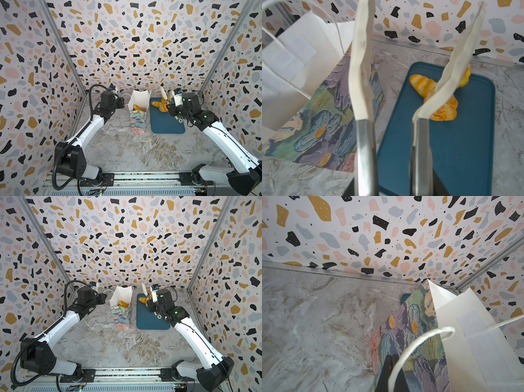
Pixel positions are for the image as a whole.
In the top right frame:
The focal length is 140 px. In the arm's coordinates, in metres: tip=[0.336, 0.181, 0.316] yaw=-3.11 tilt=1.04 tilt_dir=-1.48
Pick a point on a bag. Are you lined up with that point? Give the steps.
Bag: at (318, 118)
Spot straight below the gripper: (406, 184)
Gap right in the picture ≈ -0.105 m
Gap up in the picture ≈ 0.064 m
Picture right, in the arm's axes = (cos(yaw), sin(yaw)) = (cos(-3.11), sin(-3.11)) = (-1.000, -0.032)
Picture up, in the arm's axes = (-sin(yaw), cos(yaw)) = (0.032, -1.000)
Move = gap right * picture right + gap up * picture up = -0.105 * (-1.000, -0.032) + 0.064 * (0.032, -1.000) = (0.107, -0.061) m
New position = tip + move = (0.336, 0.181) + (0.107, -0.061) = (0.443, 0.120) m
Length of the move = sqrt(0.107^2 + (-0.061)^2) = 0.123 m
Lined up (within 0.02 m)? 0.123 >= 0.02, so no
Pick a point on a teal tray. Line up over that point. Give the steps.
Teal tray: at (449, 151)
Spot straight below the gripper: (406, 184)
Gap right in the picture ≈ 0.113 m
Gap up in the picture ≈ 0.064 m
Picture right, in the arm's axes = (cos(yaw), sin(yaw)) = (cos(-3.11), sin(-3.11)) = (-1.000, -0.032)
Picture up, in the arm's axes = (-sin(yaw), cos(yaw)) = (0.032, -1.000)
Move = gap right * picture right + gap up * picture up = 0.113 * (-1.000, -0.032) + 0.064 * (0.032, -1.000) = (-0.111, -0.068) m
New position = tip + move = (0.336, 0.181) + (-0.111, -0.068) = (0.225, 0.113) m
Length of the move = sqrt((-0.111)^2 + (-0.068)^2) = 0.130 m
Lined up to begin with (within 0.02 m)? 0.130 >= 0.02, so no
